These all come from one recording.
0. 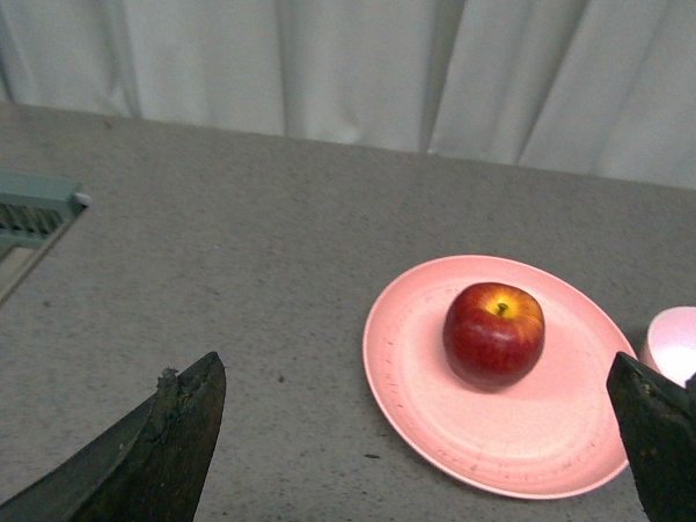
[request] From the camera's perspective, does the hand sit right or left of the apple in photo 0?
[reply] Left
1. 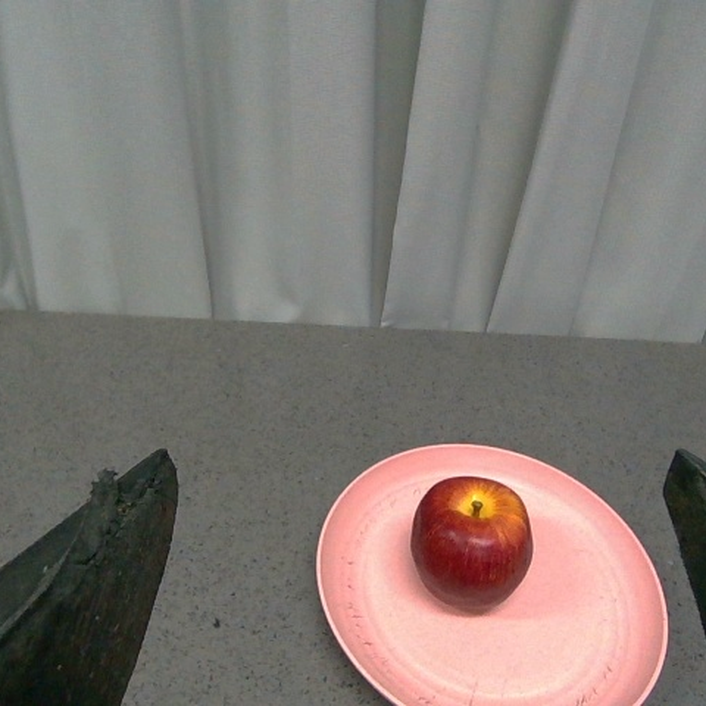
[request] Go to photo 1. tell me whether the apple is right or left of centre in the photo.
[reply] Right
